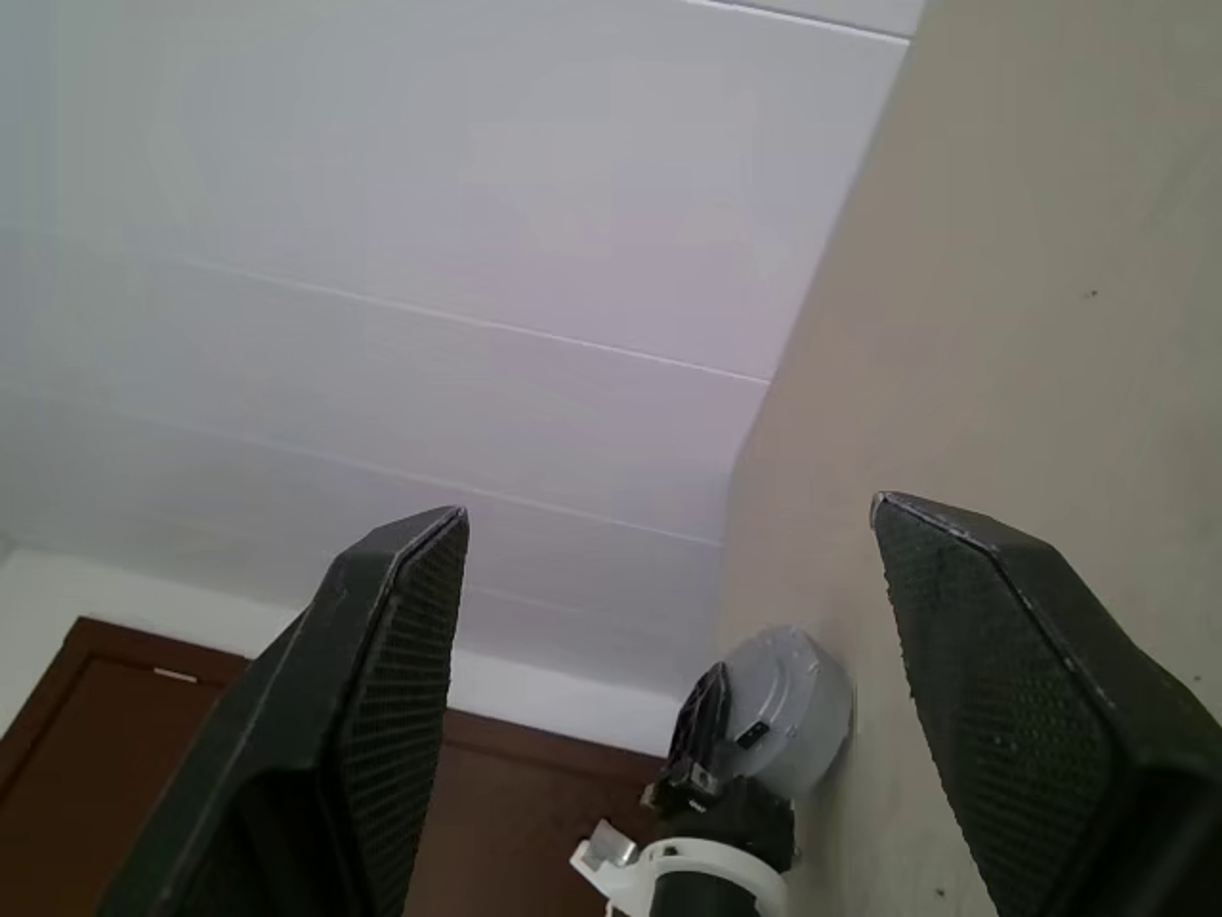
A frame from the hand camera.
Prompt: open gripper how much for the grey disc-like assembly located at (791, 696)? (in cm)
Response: 5.4

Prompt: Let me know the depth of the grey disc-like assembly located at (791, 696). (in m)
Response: 0.348

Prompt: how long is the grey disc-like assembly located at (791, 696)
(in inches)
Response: 3.1

